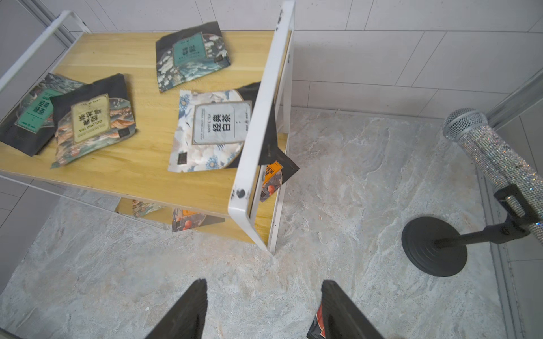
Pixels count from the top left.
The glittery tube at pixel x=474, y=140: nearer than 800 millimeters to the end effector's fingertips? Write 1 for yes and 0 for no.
1

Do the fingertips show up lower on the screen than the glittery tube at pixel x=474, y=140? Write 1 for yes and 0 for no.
1

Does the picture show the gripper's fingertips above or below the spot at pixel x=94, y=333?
above

